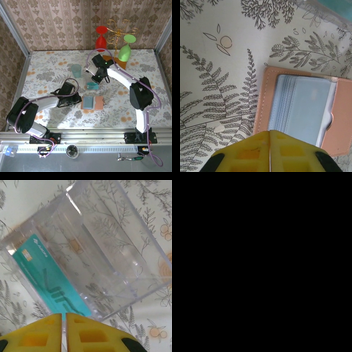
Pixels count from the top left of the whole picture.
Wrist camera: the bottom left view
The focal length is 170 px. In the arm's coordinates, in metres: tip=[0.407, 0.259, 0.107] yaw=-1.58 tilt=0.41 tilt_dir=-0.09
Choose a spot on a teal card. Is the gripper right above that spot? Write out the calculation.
Teal card: pixel (50, 283)
Spot straight below the gripper: (60, 295)
Error right in the image ~ -0.009 m
Error up in the image ~ 0.011 m
Image right, in the arm's axes = (cos(yaw), sin(yaw)) = (cos(-1.58), sin(-1.58)) = (-0.009, -1.000)
Image up, in the arm's axes = (-sin(yaw), cos(yaw)) = (1.000, -0.009)
Move = error right * image right + error up * image up = -0.009 * (-0.009, -1.000) + 0.011 * (1.000, -0.009) = (0.011, 0.009) m
Target = tip + move = (0.407, 0.259) + (0.011, 0.009) = (0.418, 0.268) m
Length of the move = sqrt(0.011**2 + 0.009**2) = 0.014 m
Lined up (within 0.02 m)? 0.014 < 0.02, so yes
